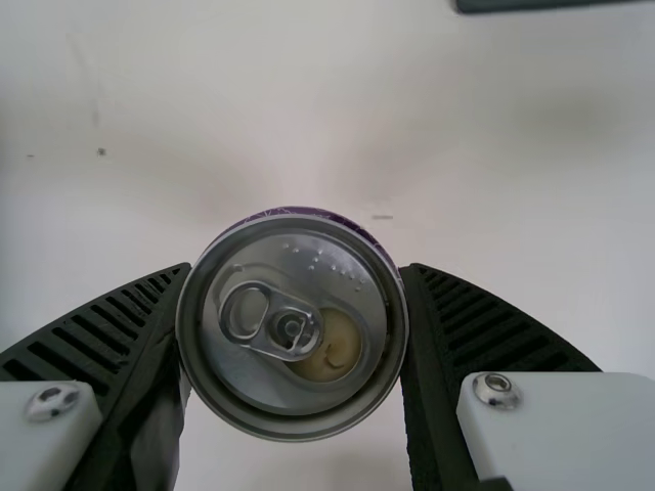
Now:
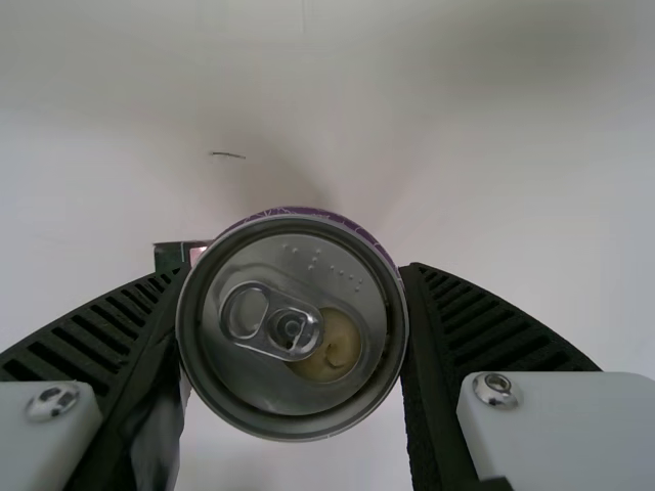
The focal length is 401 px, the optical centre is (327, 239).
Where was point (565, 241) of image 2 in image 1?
[629, 258]
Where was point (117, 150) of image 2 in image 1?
hidden
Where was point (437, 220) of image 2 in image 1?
[535, 252]
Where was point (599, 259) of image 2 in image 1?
out of view
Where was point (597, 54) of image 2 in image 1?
[619, 127]
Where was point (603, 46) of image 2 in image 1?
[622, 122]
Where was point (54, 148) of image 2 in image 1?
hidden
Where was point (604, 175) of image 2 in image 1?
[645, 208]
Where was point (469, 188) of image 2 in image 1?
[553, 227]
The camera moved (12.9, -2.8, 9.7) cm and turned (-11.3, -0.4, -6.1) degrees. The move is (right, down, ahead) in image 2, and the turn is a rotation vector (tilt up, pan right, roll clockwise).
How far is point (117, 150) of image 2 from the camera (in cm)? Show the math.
Same point in image 1: hidden, so can't triangulate
Estimated depth ≈ 25.9 cm
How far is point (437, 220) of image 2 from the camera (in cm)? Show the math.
Same point in image 1: (535, 252)
Lens distortion: small
With the camera's turn undone = (535, 252) rotated by (11.3, 0.4, 6.1) degrees = (542, 195)
Shift in x = 542 - 437 = 105 px
Pixels from centre = 542 - 327 = 215 px
Depth = (focal length × move right - pixels from centre × move ahead) / shift = (401 × 12.9 - 215 × 9.7) / 105 = (5172.9 - 2085.5) / 105 = 3087.4 / 105 = 29.4 cm
